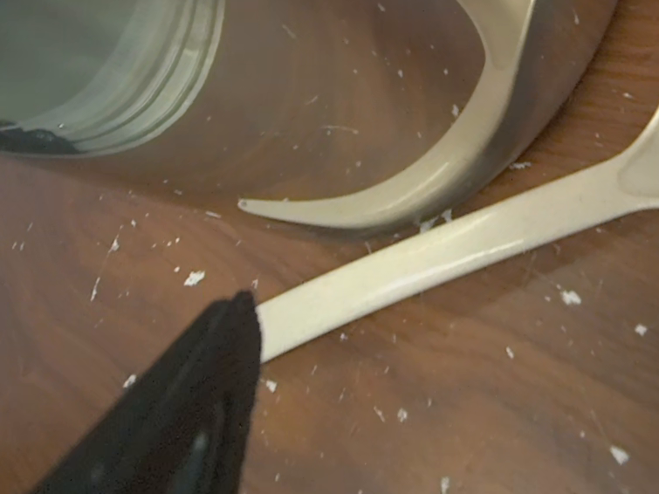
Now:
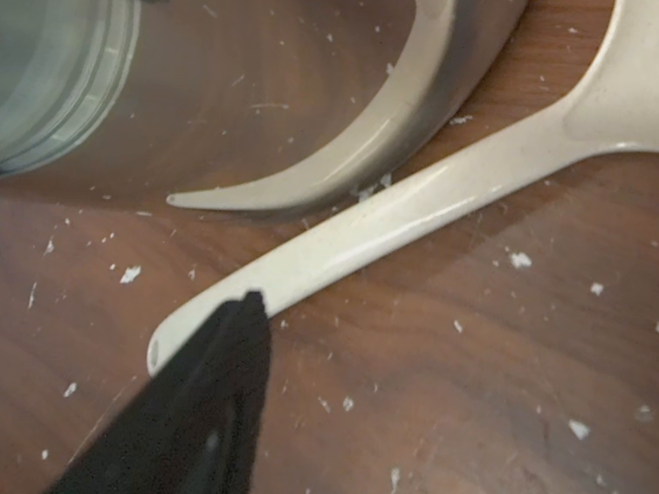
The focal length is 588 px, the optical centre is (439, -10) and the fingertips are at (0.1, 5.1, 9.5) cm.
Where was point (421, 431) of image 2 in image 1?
[471, 446]
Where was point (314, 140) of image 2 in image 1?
[381, 168]
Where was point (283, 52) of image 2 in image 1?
[355, 80]
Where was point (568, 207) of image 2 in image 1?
[617, 254]
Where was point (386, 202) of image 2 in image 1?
[447, 233]
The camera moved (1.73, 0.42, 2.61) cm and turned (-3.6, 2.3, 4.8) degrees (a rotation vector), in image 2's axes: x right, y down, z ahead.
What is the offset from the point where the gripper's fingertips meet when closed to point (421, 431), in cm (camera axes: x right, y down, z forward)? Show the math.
In image 1: (471, 446)
Lens distortion: small
Corrected for the turn = (471, 446) rotated by (3.6, -2.3, -4.8) degrees = (481, 385)
Shift in x = 481 − 421 = 60 px
Pixels from centre = 481 − 439 = 42 px
Depth = (focal length × move right − pixels from centre × move ahead) ÷ shift = (588 × 1.73 − 42 × 2.61) ÷ 60 = (1017.24 − 109.62) ÷ 60 = 907.62 ÷ 60 = 15.1 cm
Right of the camera ≈ -0.5 cm
Down from the camera ≈ 10.6 cm
From the fingertips = (right, down, depth) − fingertips = (-0.5, 10.6, 15.1) − (0.1, 5.1, 9.5) = (-0.6, 5.5, 5.6) cm
Between the fingers? no
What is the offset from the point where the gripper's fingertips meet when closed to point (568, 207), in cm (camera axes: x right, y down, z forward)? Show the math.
In image 1: (617, 254)
Lens distortion: small
Corrected for the turn = (617, 254) rotated by (3.6, -2.3, -4.8) degrees = (607, 194)
Shift in x = 607 − 568 = 39 px
Pixels from centre = 607 − 439 = 168 px
Depth = (focal length × move right − pixels from centre × move ahead) ÷ shift = (588 × 1.73 − 168 × 2.61) ÷ 39 = (1017.24 − 438.48) ÷ 39 = 578.76 ÷ 39 = 14.8 cm
Right of the camera ≈ 3.3 cm
Down from the camera ≈ 5.1 cm
From the fingertips = (right, down, depth) − fingertips = (3.3, 5.1, 14.8) − (0.1, 5.1, 9.5) = (3.2, 0.0, 5.3) cm
Between the fingers? no
